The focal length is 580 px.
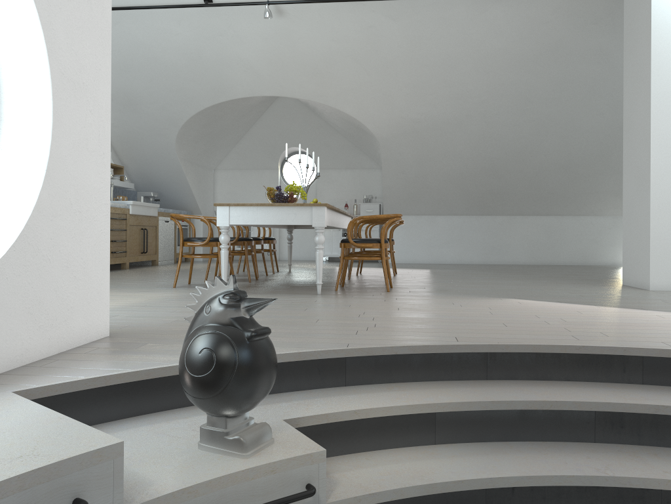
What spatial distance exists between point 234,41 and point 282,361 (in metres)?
6.60

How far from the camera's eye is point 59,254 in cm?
253

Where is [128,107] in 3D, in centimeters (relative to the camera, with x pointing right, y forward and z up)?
(-332, 931, 203)

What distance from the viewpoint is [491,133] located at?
9211mm

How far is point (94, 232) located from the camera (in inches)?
111

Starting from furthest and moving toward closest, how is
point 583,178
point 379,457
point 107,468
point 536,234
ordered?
point 536,234 → point 583,178 → point 379,457 → point 107,468

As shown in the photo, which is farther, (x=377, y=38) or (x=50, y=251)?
(x=377, y=38)

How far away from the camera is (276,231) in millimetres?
12025

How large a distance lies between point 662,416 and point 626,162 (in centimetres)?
459

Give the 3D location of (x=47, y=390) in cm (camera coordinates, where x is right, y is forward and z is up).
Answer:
(-99, 199, -53)

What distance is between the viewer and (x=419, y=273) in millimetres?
7969

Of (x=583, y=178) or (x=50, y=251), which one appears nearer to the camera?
(x=50, y=251)

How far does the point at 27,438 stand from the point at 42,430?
0.06 meters

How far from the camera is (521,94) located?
8564mm

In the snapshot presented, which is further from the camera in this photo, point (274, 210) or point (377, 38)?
point (377, 38)

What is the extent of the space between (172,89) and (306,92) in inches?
82.3

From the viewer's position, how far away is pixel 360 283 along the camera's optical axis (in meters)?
6.36

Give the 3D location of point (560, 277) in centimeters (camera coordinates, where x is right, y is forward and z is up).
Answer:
(286, 738, -55)

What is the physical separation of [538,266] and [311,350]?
27.2 feet

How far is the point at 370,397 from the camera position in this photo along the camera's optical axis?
2494mm

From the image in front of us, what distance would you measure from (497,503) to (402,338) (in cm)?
98

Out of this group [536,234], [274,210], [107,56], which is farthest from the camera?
[536,234]

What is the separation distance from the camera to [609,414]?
2441mm
